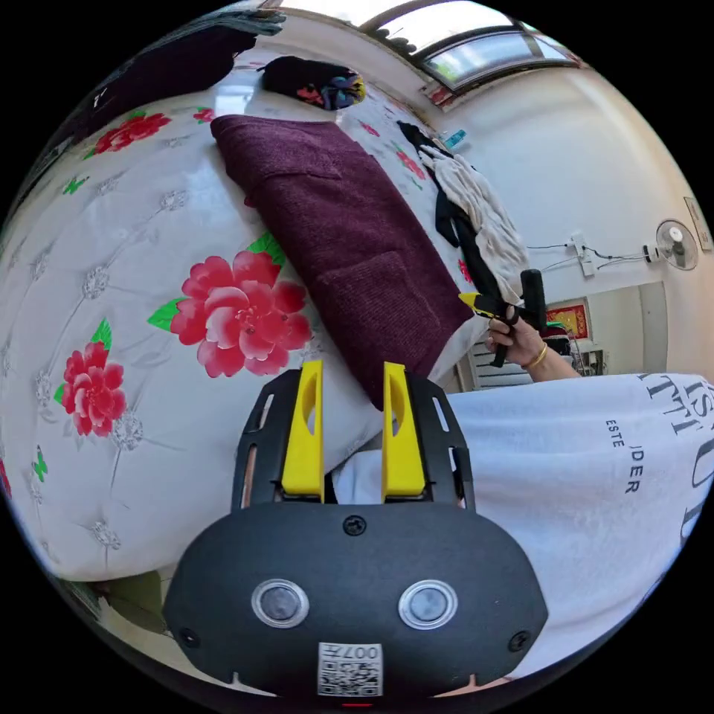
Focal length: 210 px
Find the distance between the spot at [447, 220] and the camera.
Approximately 558 millimeters.
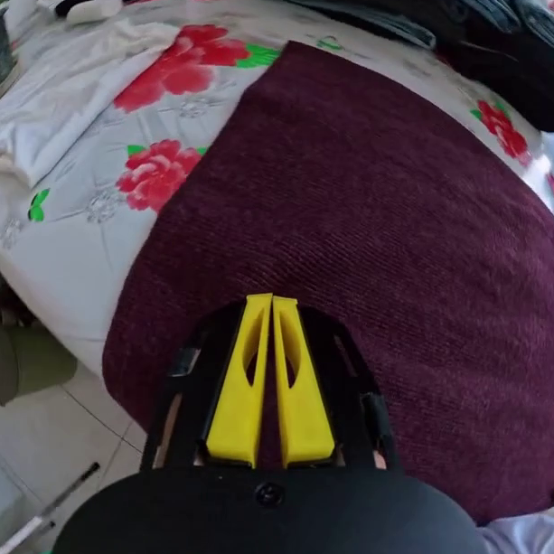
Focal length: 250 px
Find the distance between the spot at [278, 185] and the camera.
Approximately 222 millimeters.
